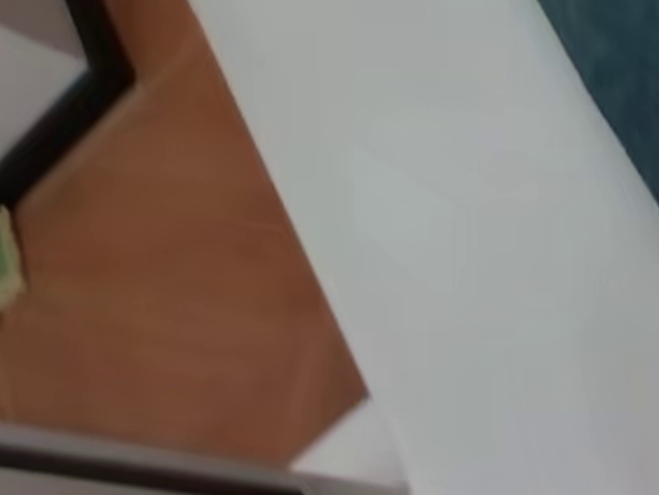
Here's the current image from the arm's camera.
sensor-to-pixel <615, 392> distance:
268 mm
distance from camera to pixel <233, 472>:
712 mm
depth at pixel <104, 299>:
1520 mm
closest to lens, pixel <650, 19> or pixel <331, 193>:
Pixel <650, 19>
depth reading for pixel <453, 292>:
297 mm
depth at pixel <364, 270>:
315 mm
